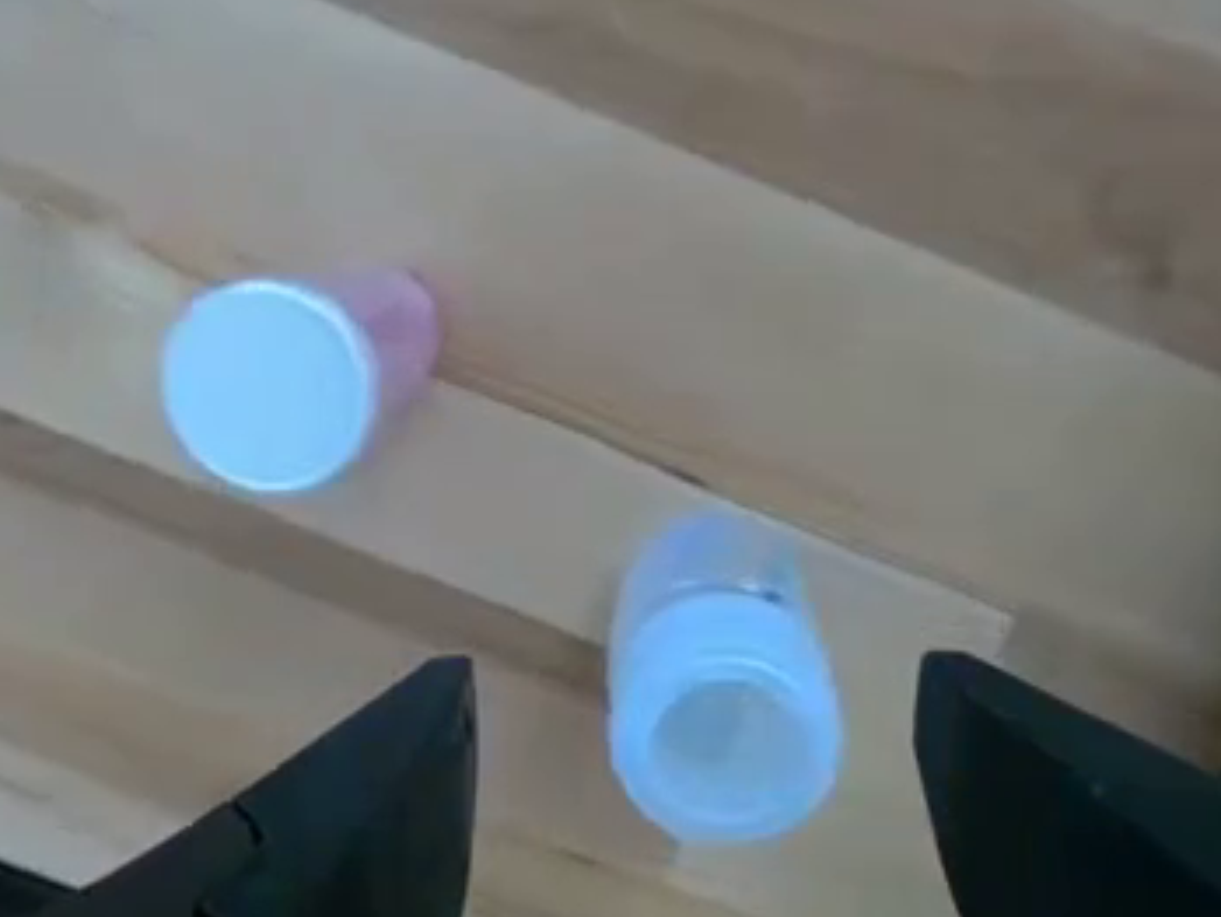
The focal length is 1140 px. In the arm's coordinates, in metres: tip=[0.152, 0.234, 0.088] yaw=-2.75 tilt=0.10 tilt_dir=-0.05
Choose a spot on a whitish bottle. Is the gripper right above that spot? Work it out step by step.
Whitish bottle: at (722, 698)
Where the gripper would land: (719, 434)
Offset right in the picture ≈ 0.001 m
Offset up in the picture ≈ -0.019 m
Picture right, in the arm's axes = (cos(yaw), sin(yaw)) = (cos(-2.75), sin(-2.75)) = (-0.924, -0.382)
Picture up, in the arm's axes = (-sin(yaw), cos(yaw)) = (0.382, -0.924)
Move = offset right × picture right + offset up × picture up = 0.001 × (-0.924, -0.382) + (-0.019) × (0.382, -0.924) = (-0.008, 0.017) m
New position = tip + move = (0.152, 0.234) + (-0.008, 0.017) = (0.144, 0.251) m
Distance to move = √((-0.008)² + 0.017²) = 0.019 m
Lined up (within 0.02 m)? 0.019 < 0.02, so yes
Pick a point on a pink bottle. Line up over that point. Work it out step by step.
Pink bottle: at (295, 383)
Where the gripper would land: (719, 434)
Offset right in the picture ≈ -0.054 m
Offset up in the picture ≈ 0.022 m
Picture right, in the arm's axes = (cos(yaw), sin(yaw)) = (cos(-2.75), sin(-2.75)) = (-0.924, -0.382)
Picture up, in the arm's axes = (-sin(yaw), cos(yaw)) = (0.382, -0.924)
Move = offset right × picture right + offset up × picture up = -0.054 × (-0.924, -0.382) + 0.022 × (0.382, -0.924) = (0.058, 0.000) m
New position = tip + move = (0.152, 0.234) + (0.058, 0.000) = (0.210, 0.234) m
Distance to move = √(0.058² + 0.000²) = 0.058 m
Lined up to begin with (within 0.02 m)? 0.058 ≥ 0.02, so no
